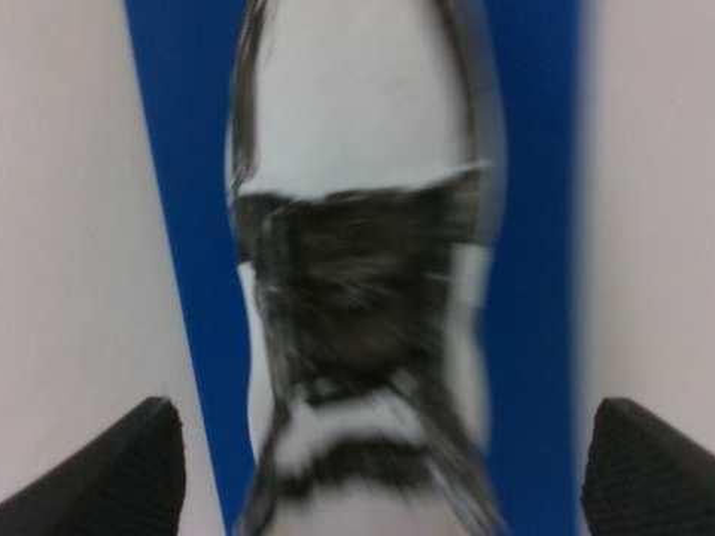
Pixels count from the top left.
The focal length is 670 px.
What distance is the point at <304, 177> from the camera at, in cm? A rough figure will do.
Approx. 12cm.
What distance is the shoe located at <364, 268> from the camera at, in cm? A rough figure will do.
Approx. 12cm.
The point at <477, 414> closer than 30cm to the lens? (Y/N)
Y.
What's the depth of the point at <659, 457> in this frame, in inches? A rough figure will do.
Approx. 4in.
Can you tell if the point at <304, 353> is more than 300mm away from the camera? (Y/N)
N.
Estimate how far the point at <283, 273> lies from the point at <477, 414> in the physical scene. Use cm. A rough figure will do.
Approx. 9cm.
